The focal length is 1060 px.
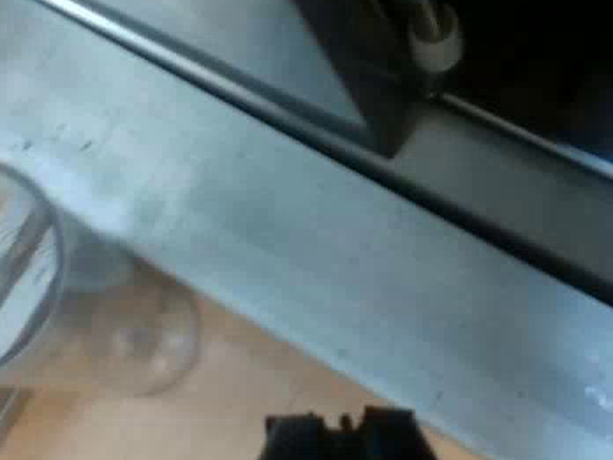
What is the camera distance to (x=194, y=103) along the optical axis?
312 mm

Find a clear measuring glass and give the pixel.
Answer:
(4,282)

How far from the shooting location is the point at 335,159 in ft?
0.985

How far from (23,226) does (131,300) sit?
48mm

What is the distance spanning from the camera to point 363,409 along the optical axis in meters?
0.329

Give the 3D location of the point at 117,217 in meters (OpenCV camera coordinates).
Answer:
(-0.054, -0.004, 0.308)

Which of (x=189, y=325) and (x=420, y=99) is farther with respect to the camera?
(x=189, y=325)

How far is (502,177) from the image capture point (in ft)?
0.931

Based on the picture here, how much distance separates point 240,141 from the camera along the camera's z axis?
30.6 centimetres

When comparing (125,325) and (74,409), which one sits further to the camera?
(74,409)

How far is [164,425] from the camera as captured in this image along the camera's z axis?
0.343 metres

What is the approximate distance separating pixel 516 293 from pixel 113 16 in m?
0.143

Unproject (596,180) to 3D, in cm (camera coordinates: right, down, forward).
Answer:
(7.5, -1.3, 27.7)

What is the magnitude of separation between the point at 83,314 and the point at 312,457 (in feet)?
0.542

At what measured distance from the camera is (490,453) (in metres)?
0.270

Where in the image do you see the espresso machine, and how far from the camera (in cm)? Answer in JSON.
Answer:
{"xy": [268, 230], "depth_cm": 29.7}

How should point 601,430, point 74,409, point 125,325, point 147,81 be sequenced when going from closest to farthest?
point 601,430, point 125,325, point 147,81, point 74,409

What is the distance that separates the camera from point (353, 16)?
0.234 metres

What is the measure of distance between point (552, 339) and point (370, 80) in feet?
0.267
